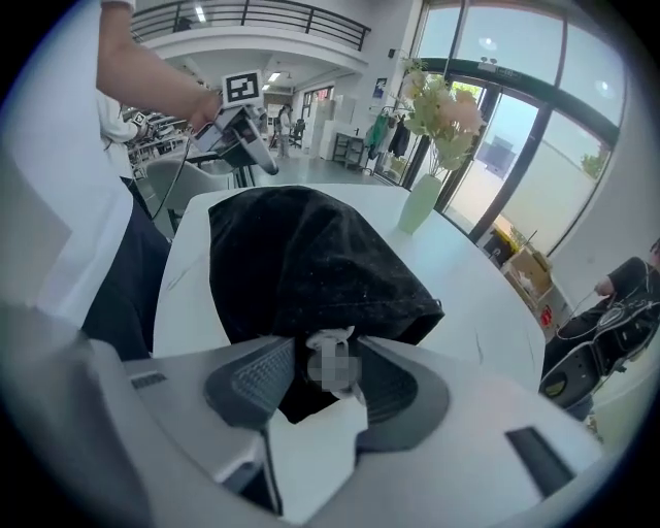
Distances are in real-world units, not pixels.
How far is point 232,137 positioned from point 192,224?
169mm

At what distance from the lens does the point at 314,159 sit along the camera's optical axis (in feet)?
12.048

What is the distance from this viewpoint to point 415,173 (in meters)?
2.536

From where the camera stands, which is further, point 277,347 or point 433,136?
point 433,136

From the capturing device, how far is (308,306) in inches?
4.19

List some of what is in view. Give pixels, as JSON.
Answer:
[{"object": "bag", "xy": [299, 257]}]

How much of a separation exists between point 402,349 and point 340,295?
0.174 feet

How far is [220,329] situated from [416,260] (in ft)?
1.029

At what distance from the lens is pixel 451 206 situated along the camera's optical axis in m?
2.174

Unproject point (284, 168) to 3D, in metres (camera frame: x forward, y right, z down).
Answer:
(2.842, -0.862, -1.818)

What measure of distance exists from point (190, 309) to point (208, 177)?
0.742 metres

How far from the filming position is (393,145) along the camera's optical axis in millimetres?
2321

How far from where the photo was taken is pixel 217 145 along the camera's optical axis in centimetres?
20.6

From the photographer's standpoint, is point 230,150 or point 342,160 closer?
point 230,150

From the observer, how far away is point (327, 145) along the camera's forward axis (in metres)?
3.400

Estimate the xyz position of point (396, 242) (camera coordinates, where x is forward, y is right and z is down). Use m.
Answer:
(0.293, 0.137, -0.032)

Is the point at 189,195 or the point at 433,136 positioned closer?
the point at 433,136

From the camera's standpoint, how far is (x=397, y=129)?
7.108 ft
